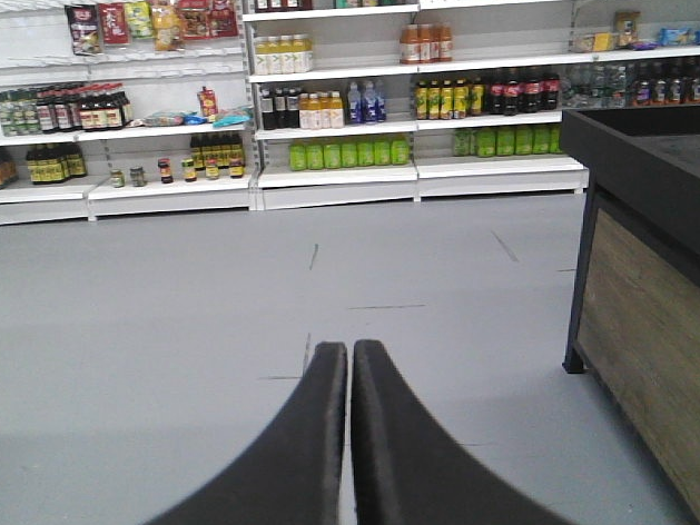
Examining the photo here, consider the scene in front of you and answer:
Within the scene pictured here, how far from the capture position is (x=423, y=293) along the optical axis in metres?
2.089

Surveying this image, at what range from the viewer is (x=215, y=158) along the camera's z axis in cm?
319.0

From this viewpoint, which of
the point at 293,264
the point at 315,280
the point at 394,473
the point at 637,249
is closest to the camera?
the point at 394,473

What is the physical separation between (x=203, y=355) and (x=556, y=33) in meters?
2.586

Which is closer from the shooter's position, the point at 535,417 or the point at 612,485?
the point at 612,485

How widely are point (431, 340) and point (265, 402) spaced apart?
0.567 m

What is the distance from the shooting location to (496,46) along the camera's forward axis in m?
3.070

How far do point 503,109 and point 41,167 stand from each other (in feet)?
8.612

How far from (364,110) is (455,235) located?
3.036 ft

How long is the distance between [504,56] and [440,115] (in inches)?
20.86

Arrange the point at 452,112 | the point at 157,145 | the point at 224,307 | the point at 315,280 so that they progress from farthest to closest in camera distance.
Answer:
1. the point at 157,145
2. the point at 452,112
3. the point at 315,280
4. the point at 224,307

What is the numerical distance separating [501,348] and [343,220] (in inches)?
52.04

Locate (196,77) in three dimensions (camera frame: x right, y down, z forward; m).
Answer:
(-0.886, -1.070, 3.152)

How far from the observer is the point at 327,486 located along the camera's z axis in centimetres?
6.7

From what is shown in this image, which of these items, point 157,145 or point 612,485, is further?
point 157,145

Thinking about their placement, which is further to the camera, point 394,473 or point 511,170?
point 511,170

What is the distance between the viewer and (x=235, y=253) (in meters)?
2.545

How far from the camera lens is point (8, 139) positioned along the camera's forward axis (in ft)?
9.889

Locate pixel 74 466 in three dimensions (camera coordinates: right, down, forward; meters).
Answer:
(-0.681, 0.504, 1.385)

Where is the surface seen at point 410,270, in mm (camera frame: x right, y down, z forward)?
(247, 35, 2273)

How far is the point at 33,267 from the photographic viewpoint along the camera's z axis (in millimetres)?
2532

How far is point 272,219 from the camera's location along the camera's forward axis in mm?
2915

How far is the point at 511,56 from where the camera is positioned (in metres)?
3.100
